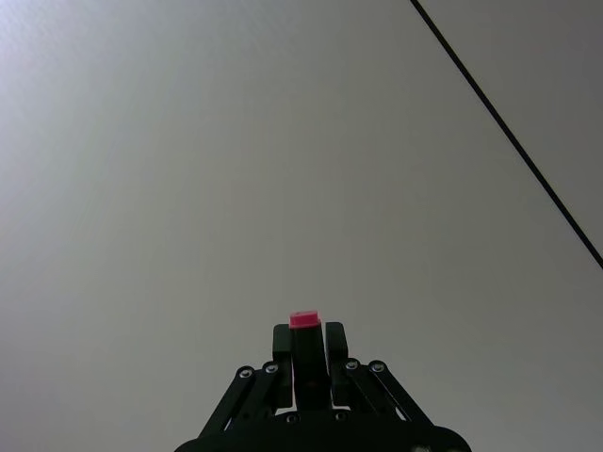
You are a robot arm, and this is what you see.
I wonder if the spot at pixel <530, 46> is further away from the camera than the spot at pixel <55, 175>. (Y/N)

N

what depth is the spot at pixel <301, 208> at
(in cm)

34.7 cm

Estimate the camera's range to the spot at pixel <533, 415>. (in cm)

32.7 cm

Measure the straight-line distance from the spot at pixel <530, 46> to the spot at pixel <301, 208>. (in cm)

21.4 cm

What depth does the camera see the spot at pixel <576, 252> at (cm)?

28.4 cm

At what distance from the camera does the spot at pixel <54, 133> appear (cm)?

41.9 cm

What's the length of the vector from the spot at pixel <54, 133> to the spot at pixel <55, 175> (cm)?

4.9 cm

